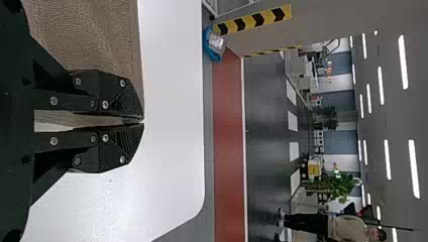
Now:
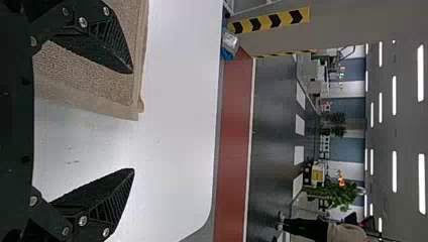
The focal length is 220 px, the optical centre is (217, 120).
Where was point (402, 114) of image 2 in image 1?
[389, 103]
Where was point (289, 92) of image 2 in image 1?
[279, 89]
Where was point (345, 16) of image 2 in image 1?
[326, 11]
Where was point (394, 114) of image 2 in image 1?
[382, 104]
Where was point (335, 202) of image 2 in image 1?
[333, 194]
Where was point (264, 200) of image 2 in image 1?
[264, 198]
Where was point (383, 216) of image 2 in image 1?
[380, 204]
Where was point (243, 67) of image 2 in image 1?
[232, 67]
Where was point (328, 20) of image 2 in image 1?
[310, 16]
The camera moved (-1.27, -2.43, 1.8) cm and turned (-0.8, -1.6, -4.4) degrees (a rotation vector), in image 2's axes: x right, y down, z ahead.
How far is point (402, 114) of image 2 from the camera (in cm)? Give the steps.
In image 1: (389, 103)
Lens distortion: small
With the camera's turn undone = (389, 103) rotated by (0.8, 1.6, 4.4) degrees = (400, 113)
Shift in x = 400 - 402 = -2 px, too small to triangulate
Depth ≈ 603.9 cm
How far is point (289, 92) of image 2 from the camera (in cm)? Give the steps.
In image 1: (279, 89)
Lens distortion: small
With the camera's turn undone = (279, 89) rotated by (0.8, 1.6, 4.4) degrees = (288, 91)
Shift in x = 288 - 289 = -1 px, too small to triangulate
Depth ≈ 538.4 cm
